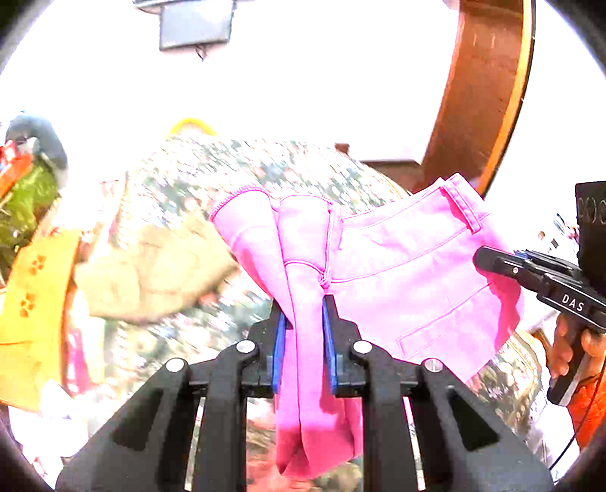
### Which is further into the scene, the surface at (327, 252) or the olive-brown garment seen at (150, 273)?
the olive-brown garment seen at (150, 273)

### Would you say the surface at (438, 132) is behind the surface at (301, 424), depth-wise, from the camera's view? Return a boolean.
true

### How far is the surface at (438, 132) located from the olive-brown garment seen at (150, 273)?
approx. 242.1 centimeters

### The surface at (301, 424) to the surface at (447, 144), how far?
approx. 237.9 centimeters

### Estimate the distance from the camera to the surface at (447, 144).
approx. 175.1 centimeters

